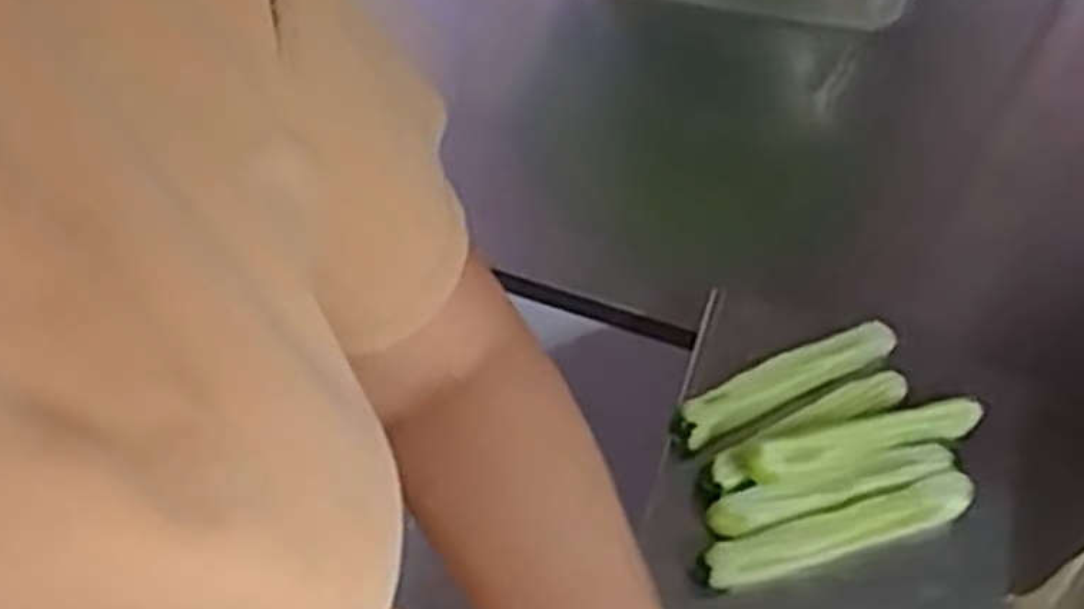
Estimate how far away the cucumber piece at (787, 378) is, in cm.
74.9
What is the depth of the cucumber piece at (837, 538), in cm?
68.4
